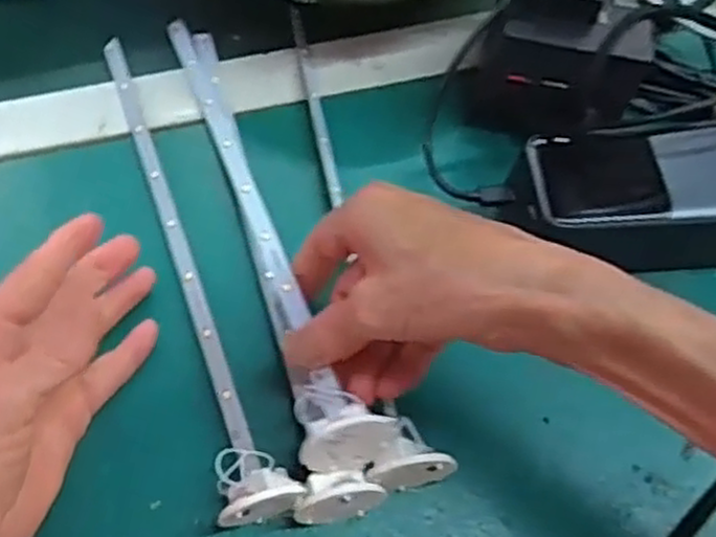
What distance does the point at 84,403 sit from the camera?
0.343 m

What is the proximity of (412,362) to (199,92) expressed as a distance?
0.206 metres

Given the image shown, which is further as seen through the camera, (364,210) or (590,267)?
(364,210)

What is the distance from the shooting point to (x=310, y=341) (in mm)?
344

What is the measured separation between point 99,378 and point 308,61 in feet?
0.742

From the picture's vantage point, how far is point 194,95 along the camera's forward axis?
450 mm

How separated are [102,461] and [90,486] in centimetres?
1.2

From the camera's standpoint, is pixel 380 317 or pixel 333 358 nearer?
pixel 380 317

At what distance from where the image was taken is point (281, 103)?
0.456 m

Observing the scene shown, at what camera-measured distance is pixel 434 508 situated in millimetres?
363

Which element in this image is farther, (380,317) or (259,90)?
(259,90)

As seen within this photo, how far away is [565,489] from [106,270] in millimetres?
233

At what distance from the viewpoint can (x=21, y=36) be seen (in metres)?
0.484

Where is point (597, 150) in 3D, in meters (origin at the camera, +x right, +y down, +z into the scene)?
(0.111, -0.056, 0.416)

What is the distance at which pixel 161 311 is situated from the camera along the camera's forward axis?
0.383 metres

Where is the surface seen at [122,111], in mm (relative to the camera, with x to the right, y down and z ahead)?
(-134, -90, 438)

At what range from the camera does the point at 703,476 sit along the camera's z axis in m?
0.384

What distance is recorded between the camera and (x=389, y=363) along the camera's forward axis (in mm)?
354

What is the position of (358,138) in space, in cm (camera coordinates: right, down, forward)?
(-0.2, -7.1, 44.5)

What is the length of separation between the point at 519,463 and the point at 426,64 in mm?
233

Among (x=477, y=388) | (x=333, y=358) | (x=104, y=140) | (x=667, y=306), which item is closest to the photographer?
(x=667, y=306)

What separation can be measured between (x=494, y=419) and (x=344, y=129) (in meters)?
0.175

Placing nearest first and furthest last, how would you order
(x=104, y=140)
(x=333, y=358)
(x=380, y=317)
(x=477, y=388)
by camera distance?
(x=380, y=317)
(x=333, y=358)
(x=477, y=388)
(x=104, y=140)
